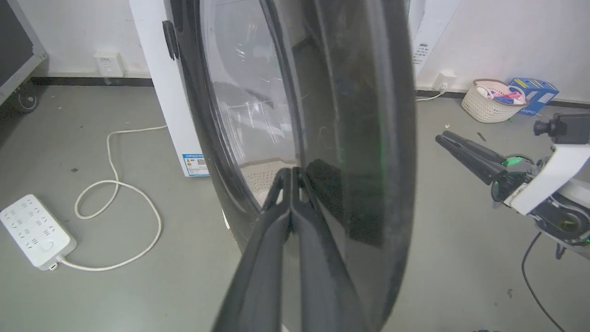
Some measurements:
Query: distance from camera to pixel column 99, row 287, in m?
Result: 0.529 m.
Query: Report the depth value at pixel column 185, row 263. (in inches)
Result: 23.3 in.
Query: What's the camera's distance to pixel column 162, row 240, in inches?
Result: 24.4 in.
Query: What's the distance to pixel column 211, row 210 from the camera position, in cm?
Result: 69.6 cm.
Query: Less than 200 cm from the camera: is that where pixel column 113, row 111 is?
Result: Yes.
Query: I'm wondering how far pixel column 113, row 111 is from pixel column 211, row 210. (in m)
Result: 0.648 m.
